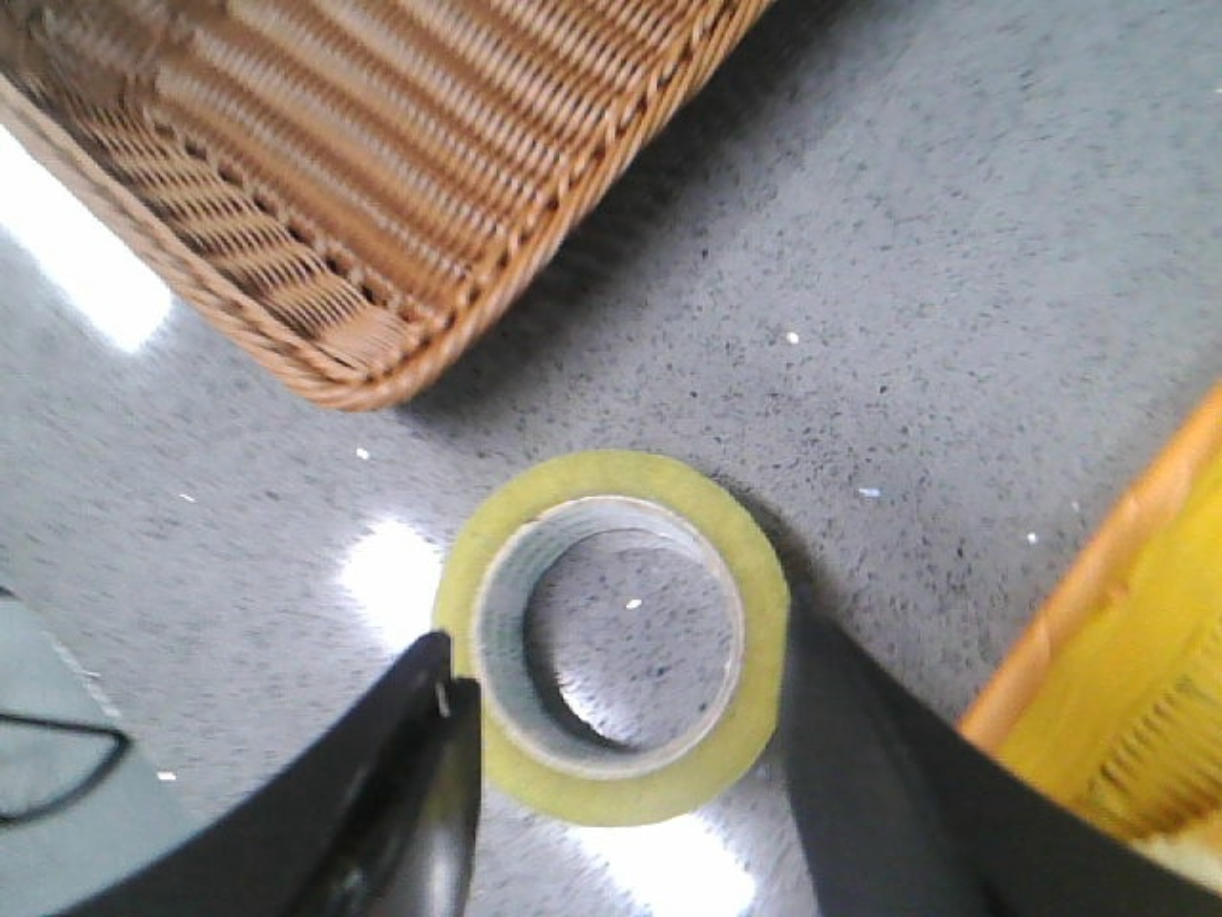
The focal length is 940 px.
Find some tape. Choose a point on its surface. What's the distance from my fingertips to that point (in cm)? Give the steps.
Where the fingertips would meet: at (629, 694), depth ≈ 11.7 cm
Tape: at (569, 497), depth ≈ 28.9 cm
Ahead = object depth − fingertip depth = 28.9 − 11.7 = 17.2 cm
Right of the fingertips ≈ -1.4 cm
Down from the fingertips ≈ -1.3 cm
Total distance = √(ahead² + right² + down²) = √(17.2² + (-1.4)² + (-1.3)²) = 17.3 cm
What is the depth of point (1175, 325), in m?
0.319
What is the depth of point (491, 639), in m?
0.295
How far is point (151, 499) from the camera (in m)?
0.365
